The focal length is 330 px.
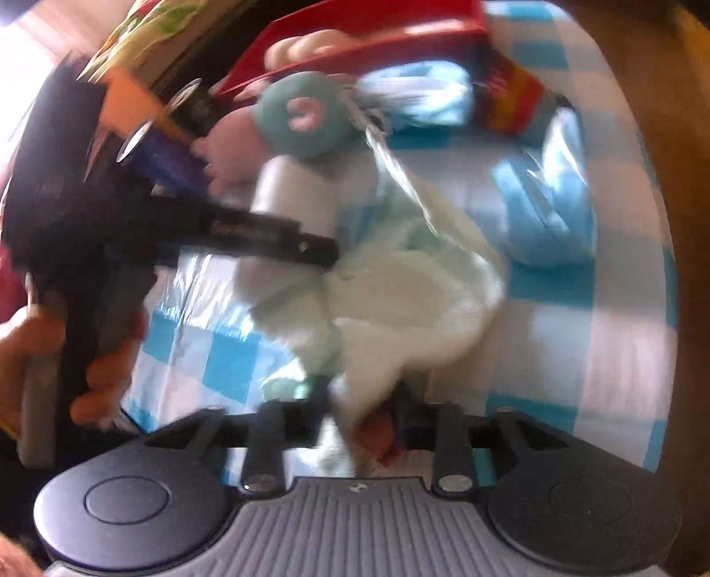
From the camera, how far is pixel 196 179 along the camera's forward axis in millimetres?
302

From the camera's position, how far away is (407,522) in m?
0.05

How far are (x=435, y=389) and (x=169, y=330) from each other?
0.840 ft

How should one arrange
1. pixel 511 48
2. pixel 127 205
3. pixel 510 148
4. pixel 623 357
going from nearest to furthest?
pixel 127 205, pixel 623 357, pixel 510 148, pixel 511 48

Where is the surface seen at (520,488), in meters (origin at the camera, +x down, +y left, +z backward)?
(0.034, -0.031, -0.051)

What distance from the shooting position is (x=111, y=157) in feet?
1.49

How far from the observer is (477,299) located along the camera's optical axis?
0.465ft

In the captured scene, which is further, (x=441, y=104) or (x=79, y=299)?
(x=441, y=104)

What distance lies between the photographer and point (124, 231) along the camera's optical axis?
0.09 metres

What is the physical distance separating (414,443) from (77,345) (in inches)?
5.49

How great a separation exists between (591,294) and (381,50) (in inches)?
9.14

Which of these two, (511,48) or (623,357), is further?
(511,48)

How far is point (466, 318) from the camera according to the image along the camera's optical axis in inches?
5.48

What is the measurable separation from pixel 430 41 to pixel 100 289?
260mm

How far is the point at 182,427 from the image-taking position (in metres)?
0.07

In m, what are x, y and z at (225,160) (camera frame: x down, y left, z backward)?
(-0.125, 0.112, -0.246)

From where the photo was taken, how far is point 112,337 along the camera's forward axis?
12.1 cm

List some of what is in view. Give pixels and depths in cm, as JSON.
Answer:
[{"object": "pale green towel", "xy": [412, 297], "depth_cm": 14.6}]
